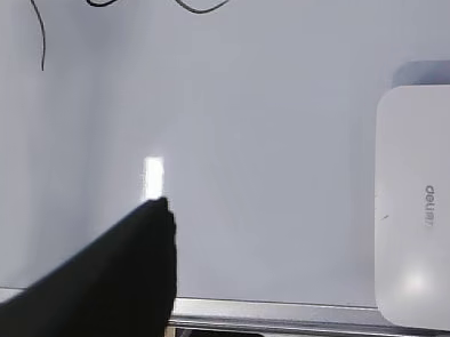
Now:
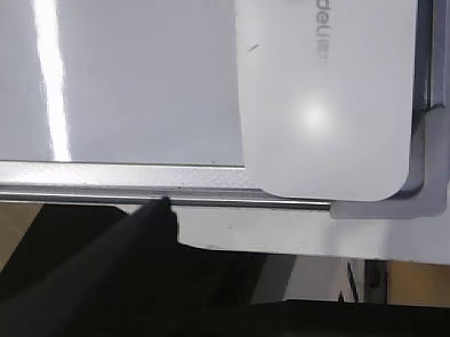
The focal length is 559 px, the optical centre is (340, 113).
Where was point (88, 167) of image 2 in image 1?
[256, 304]
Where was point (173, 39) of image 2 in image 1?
[325, 214]
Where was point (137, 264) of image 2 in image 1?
on the gripper
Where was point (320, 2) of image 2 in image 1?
[428, 189]
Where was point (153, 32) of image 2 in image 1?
[313, 209]
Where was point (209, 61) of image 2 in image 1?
[349, 229]
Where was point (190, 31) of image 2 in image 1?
[337, 208]
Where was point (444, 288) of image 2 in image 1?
out of view
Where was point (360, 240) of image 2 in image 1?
out of view
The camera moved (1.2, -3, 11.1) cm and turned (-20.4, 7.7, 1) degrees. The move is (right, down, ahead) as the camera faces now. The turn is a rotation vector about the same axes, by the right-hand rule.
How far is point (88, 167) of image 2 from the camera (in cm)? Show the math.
Match in image 1: (256, 304)
Lens distortion: small
Corrected for the turn = (256, 304) rotated by (20.4, -7.7, -1) degrees = (185, 102)
Parallax in x = 185 - 88 = 97 px
Pixels from centre = 185 - 340 = -155 px
Depth = (focal length * move right - pixels from centre * move ahead) / parallax = (559 * 1.2 - (-155) * 11.1) / 97 = (670.8 - (-1720.5)) / 97 = 2391.3 / 97 = 24.7 cm
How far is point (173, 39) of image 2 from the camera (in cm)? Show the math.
Match in image 1: (325, 214)
Lens distortion: small
Corrected for the turn = (325, 214) rotated by (20.4, -7.7, -1) degrees = (248, 13)
Parallax in x = 248 - 173 = 75 px
Pixels from centre = 248 - 340 = -92 px
Depth = (focal length * move right - pixels from centre * move ahead) / parallax = (559 * 1.2 - (-92) * 11.1) / 75 = (670.8 - (-1021.2)) / 75 = 1692 / 75 = 22.6 cm
